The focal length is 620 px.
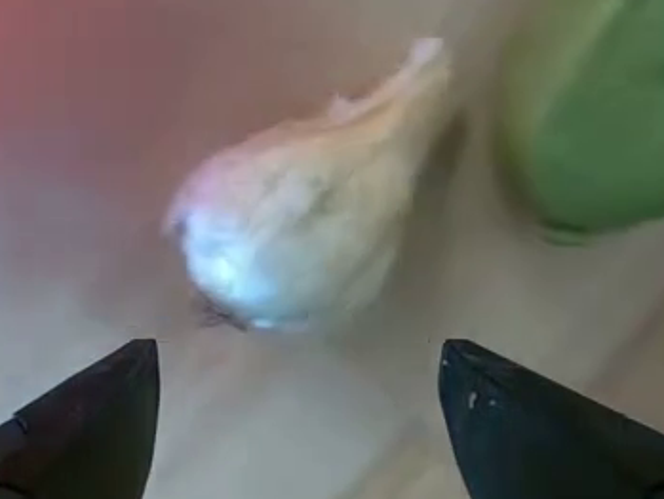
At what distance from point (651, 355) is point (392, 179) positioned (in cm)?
8.8

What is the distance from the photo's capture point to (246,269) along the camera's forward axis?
0.318ft

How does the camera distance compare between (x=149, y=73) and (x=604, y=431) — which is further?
(x=149, y=73)

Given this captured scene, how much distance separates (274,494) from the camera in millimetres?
146

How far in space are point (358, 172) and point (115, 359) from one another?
4.9 cm

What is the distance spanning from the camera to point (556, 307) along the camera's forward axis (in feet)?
0.485

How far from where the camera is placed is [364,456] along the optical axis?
0.148 meters

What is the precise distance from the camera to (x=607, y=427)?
7.6cm

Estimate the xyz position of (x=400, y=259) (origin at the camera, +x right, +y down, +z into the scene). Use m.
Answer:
(0.015, 0.002, 0.140)

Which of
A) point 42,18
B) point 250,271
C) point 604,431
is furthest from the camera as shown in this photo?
point 42,18

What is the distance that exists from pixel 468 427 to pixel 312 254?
3.6cm

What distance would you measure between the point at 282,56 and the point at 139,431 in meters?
0.079

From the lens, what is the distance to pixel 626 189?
0.350 feet

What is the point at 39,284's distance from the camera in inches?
5.04

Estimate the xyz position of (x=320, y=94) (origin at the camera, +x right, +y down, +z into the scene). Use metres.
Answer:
(-0.003, -0.032, 0.130)

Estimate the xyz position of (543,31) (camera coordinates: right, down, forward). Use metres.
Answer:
(0.034, -0.036, 0.107)

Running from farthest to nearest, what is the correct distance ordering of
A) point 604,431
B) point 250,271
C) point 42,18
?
1. point 42,18
2. point 250,271
3. point 604,431

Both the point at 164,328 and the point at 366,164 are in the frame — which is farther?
the point at 164,328

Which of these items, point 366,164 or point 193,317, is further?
point 193,317

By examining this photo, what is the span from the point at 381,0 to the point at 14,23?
0.074 meters

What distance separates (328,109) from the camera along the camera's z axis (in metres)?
0.131

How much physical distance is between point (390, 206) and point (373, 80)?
0.037 m

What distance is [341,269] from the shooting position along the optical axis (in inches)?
4.01
